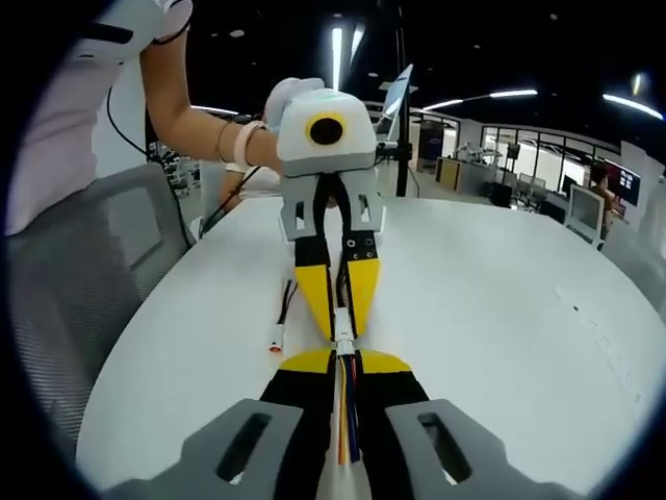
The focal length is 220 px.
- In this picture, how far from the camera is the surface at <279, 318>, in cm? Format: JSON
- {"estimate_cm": 19.3}
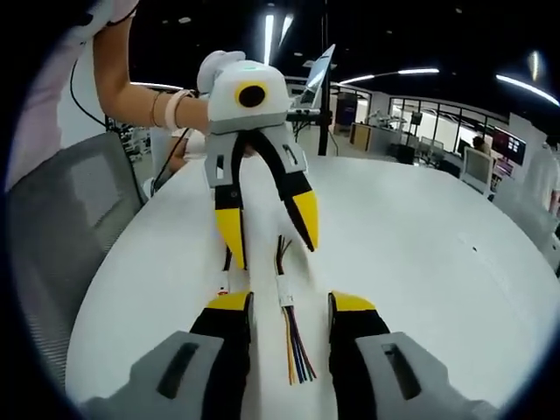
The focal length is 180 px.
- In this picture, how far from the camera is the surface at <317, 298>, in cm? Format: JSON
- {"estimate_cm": 15.5}
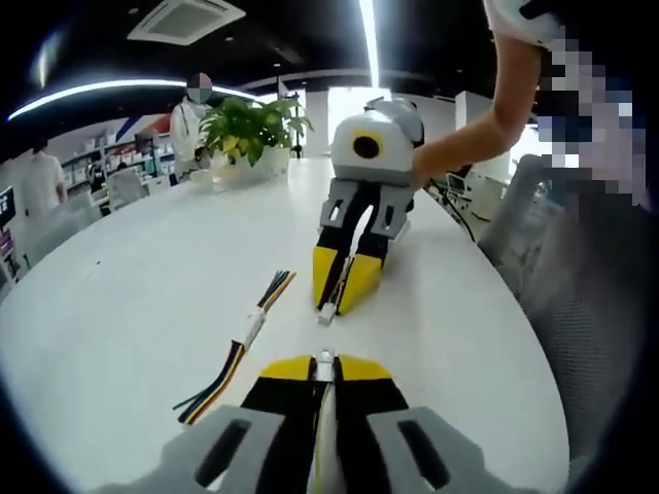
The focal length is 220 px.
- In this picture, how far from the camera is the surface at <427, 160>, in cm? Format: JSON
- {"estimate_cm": 22.9}
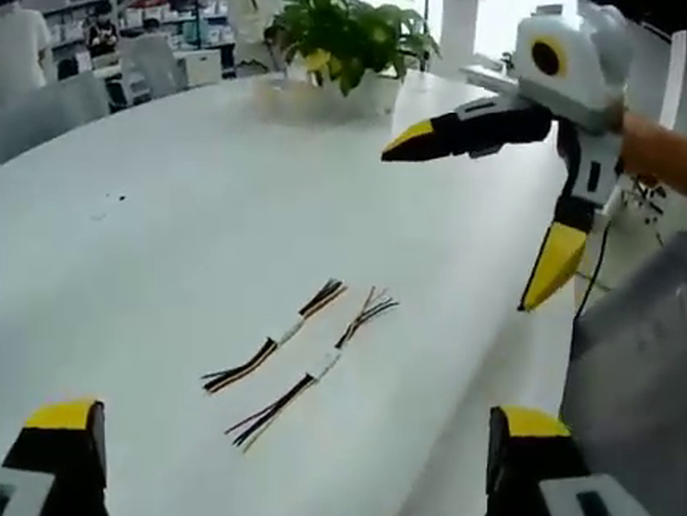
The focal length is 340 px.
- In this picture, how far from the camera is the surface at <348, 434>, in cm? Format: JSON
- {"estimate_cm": 21.1}
